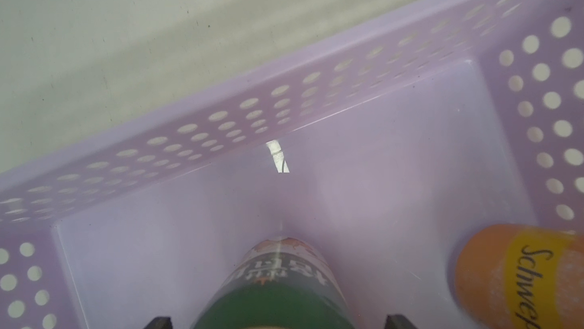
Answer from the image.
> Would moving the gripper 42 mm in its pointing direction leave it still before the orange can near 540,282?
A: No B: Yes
A
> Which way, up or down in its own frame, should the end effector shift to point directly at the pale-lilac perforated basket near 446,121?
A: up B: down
A
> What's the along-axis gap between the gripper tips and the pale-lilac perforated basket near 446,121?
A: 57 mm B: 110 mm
B
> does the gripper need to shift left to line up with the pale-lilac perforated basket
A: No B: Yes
A
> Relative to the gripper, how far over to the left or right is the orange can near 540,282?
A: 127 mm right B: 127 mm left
A
